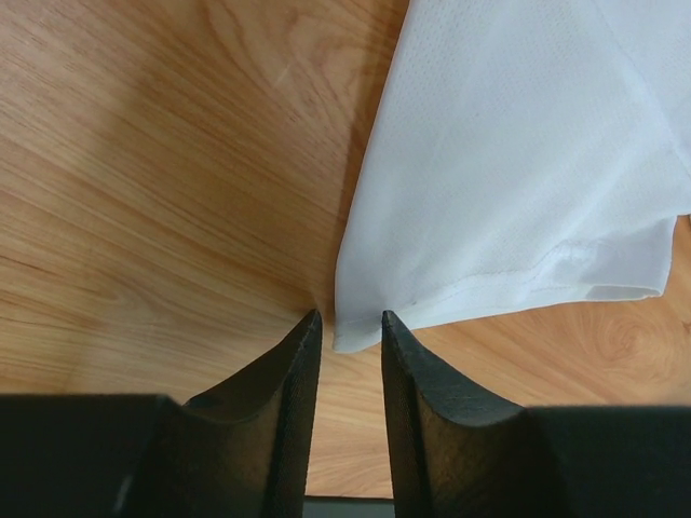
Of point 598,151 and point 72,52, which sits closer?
point 72,52

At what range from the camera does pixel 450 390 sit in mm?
80

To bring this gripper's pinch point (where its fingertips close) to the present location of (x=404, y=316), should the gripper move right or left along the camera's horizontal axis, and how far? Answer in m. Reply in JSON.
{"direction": "right", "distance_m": 0.021}

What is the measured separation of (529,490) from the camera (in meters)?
0.033

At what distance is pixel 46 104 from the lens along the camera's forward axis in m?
0.086

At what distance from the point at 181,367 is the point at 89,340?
30mm

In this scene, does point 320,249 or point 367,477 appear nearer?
point 320,249

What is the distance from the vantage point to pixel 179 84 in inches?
3.66

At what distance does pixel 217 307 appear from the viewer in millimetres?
131

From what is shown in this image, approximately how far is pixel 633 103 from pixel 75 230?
180 millimetres

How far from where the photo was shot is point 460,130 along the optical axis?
0.126 meters

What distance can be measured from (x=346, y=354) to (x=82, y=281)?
94 mm

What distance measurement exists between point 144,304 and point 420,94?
9.8 cm

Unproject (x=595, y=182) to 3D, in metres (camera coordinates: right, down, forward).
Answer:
(0.094, -0.031, 0.163)

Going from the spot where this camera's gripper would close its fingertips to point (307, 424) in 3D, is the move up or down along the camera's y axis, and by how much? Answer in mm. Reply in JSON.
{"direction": "down", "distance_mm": 19}

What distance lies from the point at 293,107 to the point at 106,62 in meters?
0.041

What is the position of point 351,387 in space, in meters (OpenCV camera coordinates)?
(-0.001, 0.054, 0.180)

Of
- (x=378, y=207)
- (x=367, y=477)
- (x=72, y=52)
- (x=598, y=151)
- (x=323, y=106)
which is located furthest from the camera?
(x=367, y=477)

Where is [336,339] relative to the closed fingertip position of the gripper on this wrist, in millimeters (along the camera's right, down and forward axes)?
(-5, 8, 7)

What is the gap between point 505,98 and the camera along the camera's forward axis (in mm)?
125

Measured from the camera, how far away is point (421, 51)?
0.350 feet

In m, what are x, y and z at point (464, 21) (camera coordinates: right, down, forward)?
(0.029, -0.062, 0.107)

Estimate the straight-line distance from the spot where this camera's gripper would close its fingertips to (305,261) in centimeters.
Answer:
2.9

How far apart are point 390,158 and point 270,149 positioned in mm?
35

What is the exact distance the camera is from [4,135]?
0.086m

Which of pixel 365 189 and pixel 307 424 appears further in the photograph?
pixel 365 189

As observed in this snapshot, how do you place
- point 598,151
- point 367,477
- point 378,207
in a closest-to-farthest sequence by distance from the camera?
point 378,207 → point 598,151 → point 367,477
